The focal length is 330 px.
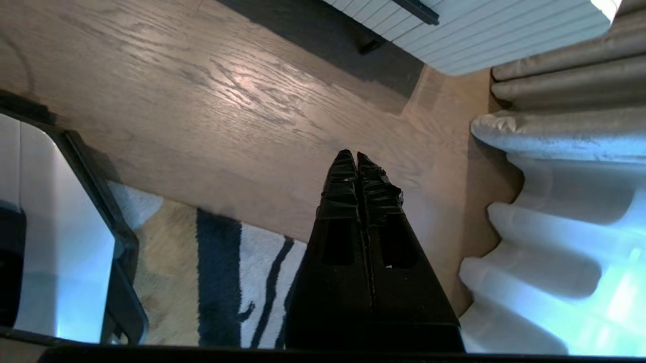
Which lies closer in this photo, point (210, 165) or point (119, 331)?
point (119, 331)

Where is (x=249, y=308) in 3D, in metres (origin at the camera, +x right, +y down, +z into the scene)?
(-0.163, 0.272, 0.702)

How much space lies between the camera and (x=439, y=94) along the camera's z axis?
0.789m

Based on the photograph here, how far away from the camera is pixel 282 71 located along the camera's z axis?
67.1 cm

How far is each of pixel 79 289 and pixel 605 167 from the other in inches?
37.24

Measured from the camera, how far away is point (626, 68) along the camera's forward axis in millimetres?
579

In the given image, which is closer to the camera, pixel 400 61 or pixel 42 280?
pixel 42 280

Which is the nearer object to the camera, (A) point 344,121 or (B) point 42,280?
(B) point 42,280

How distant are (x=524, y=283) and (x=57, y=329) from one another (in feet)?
2.752

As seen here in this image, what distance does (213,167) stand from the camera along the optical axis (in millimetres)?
652

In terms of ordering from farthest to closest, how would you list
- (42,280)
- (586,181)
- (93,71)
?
(586,181) > (93,71) > (42,280)

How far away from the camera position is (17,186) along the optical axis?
0.357 m

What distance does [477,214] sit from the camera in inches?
34.34

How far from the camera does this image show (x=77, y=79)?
0.569m

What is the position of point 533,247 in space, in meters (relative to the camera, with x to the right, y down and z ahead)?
(0.501, 0.155, 0.779)

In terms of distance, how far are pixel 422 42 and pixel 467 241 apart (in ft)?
1.792

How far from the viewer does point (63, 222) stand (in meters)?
0.376

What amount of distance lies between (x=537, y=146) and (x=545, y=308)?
34.1 centimetres

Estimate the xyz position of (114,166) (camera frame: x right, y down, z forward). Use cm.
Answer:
(-38.9, -3.1, 60.0)

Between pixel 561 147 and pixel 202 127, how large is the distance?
0.718m

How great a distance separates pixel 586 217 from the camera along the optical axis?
0.674 m

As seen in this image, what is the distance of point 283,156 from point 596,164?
666 millimetres

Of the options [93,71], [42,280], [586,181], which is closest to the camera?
[42,280]
